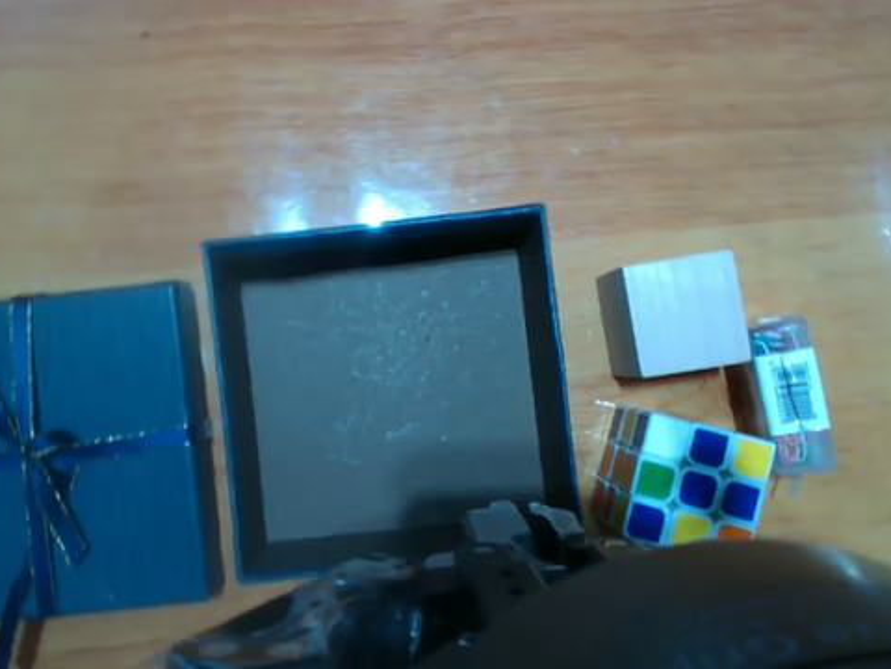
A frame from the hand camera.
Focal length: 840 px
**Answer false or true: the block at (672, 313) would be the longer one if set beside the small barcode tag at (789, 370).**
True.

**For the sentence 'the small barcode tag at (789, 370) is ___ than the block at (672, 313)', which word would give a wrong statement, smaller or bigger?**
Bigger.

**Someone facing the camera is told to glance toward the cube at (685, 471). With 12 o'clock straight ahead, should they glance nearer 3 o'clock or 9 o'clock?**
9 o'clock.

